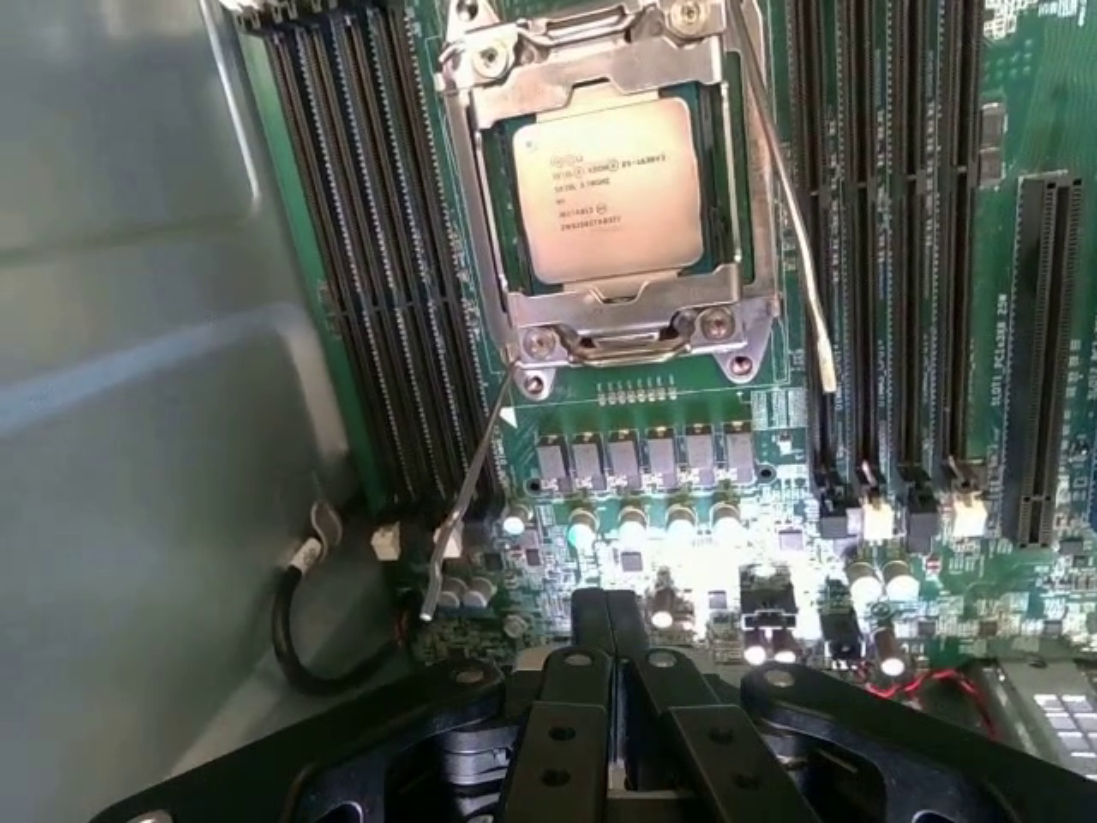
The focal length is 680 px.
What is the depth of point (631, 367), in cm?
18.2
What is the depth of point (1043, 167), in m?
0.146
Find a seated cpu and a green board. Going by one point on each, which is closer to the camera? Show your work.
Seated cpu: at (605, 186), depth ≈ 15.9 cm
Green board: at (686, 429), depth ≈ 18.2 cm
Compare the depths: 15.9 < 18.2
Closer to the camera: seated cpu
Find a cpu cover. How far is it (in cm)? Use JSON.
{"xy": [626, 297], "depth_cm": 16.9}
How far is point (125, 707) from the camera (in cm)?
13.4
